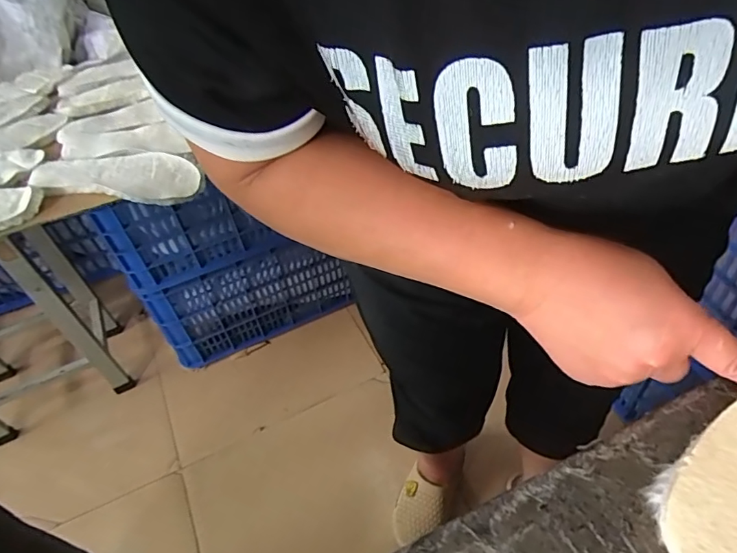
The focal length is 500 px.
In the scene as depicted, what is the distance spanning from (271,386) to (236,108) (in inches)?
40.16

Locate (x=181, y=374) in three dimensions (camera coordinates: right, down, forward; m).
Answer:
(-0.472, 0.247, 1.274)

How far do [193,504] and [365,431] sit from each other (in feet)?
1.269

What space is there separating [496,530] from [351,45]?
238mm

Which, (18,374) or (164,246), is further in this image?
(18,374)

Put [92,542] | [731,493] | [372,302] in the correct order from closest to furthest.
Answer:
1. [731,493]
2. [372,302]
3. [92,542]

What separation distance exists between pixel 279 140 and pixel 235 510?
0.936 meters

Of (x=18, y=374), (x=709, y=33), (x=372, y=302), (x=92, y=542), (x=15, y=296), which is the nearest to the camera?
(x=709, y=33)

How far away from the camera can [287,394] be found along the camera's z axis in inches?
46.94

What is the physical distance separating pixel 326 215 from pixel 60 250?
4.362ft

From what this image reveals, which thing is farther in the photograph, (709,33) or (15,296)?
(15,296)

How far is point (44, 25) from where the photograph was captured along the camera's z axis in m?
1.024

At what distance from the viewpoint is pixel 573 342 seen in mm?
287

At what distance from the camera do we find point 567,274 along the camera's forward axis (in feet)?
0.929

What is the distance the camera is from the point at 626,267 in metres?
0.274

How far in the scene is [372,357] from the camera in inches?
48.61

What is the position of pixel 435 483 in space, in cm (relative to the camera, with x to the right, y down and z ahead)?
(12.6, 38.9, 94.9)

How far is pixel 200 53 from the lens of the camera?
9.29 inches

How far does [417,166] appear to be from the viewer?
26.2cm

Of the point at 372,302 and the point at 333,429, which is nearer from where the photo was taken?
the point at 372,302

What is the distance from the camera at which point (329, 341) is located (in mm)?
1268

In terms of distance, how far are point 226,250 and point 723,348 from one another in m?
0.963

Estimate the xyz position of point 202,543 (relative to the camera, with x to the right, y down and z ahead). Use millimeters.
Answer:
(-318, 512, 967)
